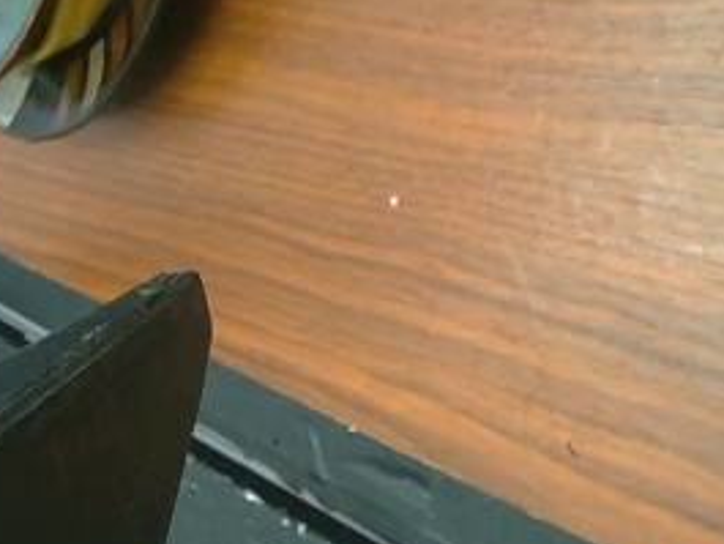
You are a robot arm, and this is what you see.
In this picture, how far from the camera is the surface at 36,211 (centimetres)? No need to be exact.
Close to 46 centimetres.
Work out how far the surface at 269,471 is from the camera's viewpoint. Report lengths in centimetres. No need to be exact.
About 36 centimetres.
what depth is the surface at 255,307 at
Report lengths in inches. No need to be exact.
Approximately 14 inches.
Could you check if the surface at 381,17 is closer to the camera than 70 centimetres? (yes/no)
Yes
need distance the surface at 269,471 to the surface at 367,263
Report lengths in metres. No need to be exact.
Around 0.09 metres, point to point.
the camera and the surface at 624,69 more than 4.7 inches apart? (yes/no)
Yes
